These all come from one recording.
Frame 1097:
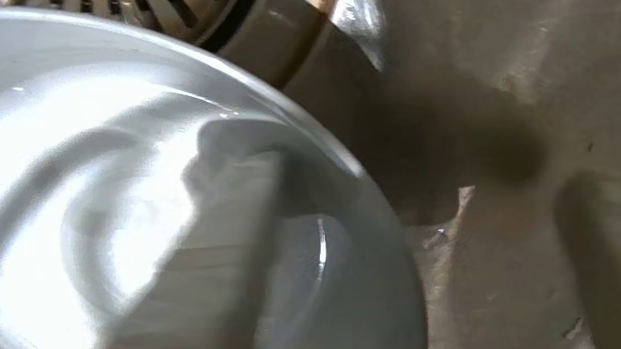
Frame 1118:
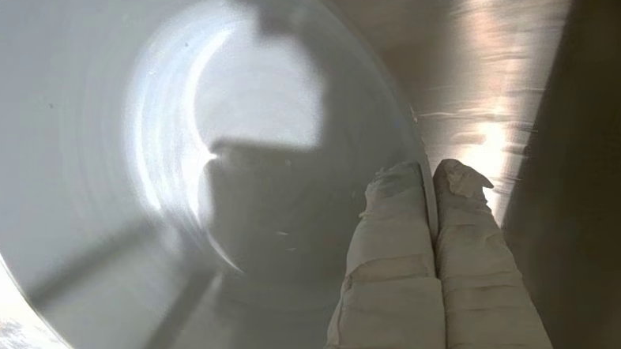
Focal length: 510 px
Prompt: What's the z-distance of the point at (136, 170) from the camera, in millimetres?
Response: 199 mm

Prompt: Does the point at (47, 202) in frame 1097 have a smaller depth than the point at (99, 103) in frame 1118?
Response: Yes

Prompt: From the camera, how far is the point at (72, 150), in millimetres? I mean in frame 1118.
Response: 184 mm

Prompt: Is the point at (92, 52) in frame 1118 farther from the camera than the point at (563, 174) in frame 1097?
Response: Yes

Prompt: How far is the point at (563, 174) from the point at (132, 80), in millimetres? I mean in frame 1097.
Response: 126 mm

